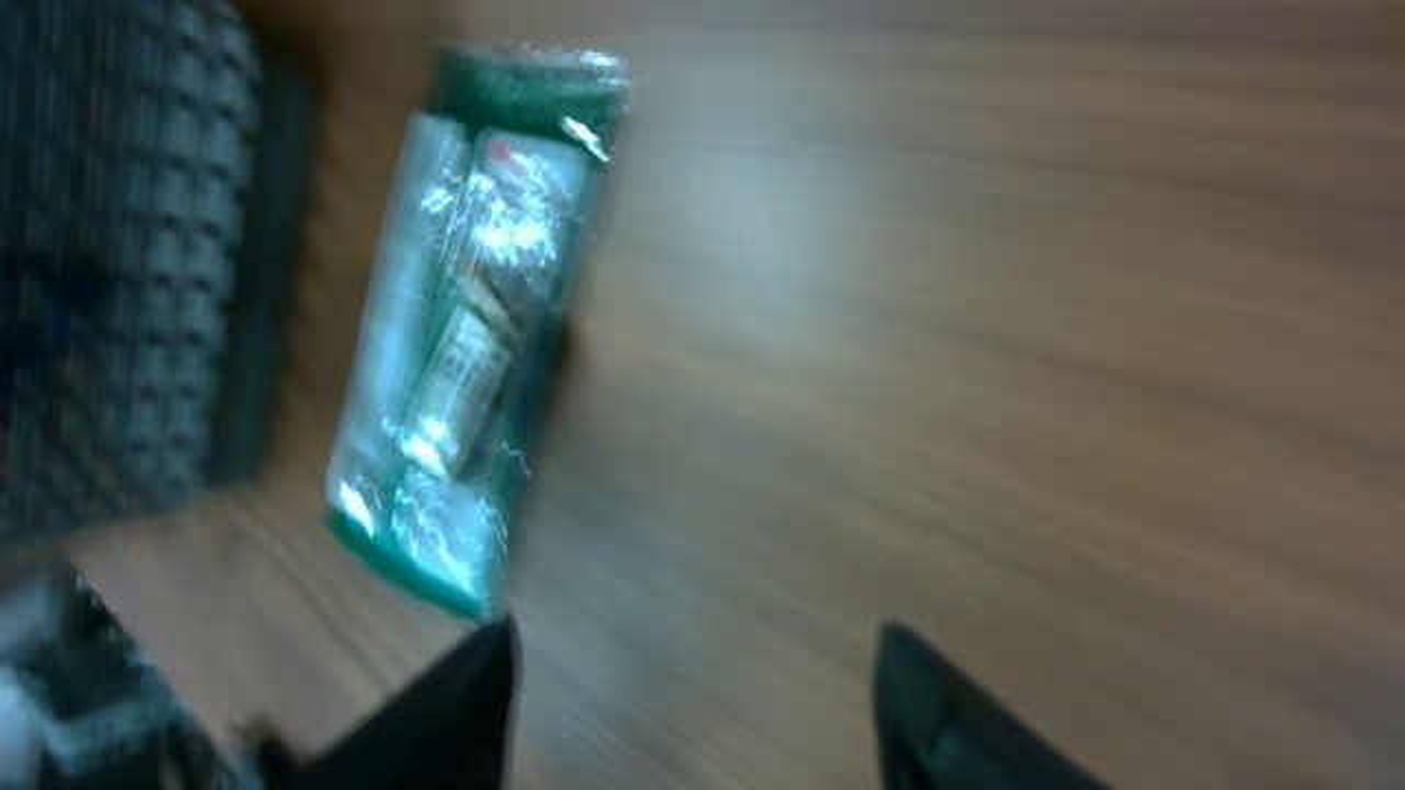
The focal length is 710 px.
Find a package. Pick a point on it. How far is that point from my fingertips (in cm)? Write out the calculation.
Where the fingertips would meet: pixel (694, 655), depth: about 9.5 cm
Package: pixel (506, 152), depth: about 35.4 cm
Forward = object depth - fingertip depth = 35.4 - 9.5 = 25.9 cm
Right of the fingertips: about -9.4 cm
Down from the fingertips: about -15.5 cm
Straight-line distance = sqrt(forward^2 + right^2 + down^2) = sqrt(25.9^2 + (-9.4)^2 + (-15.5)^2) = 31.6 cm
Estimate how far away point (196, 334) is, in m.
0.46
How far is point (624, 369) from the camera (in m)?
0.33
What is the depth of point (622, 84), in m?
0.33
